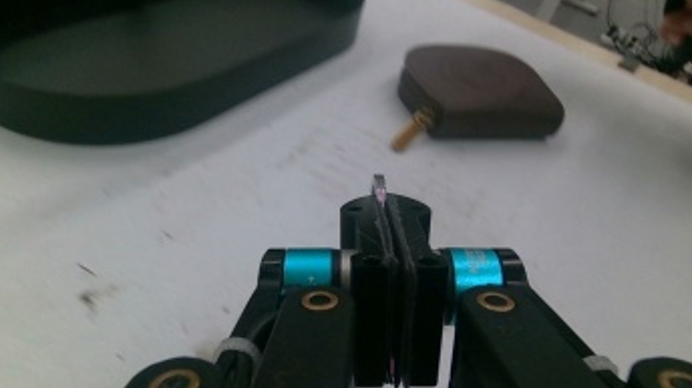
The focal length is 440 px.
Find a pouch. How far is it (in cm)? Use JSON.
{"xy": [479, 91], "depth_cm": 28.6}
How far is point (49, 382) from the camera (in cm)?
14.4
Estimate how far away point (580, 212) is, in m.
0.266
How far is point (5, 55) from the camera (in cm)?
25.4
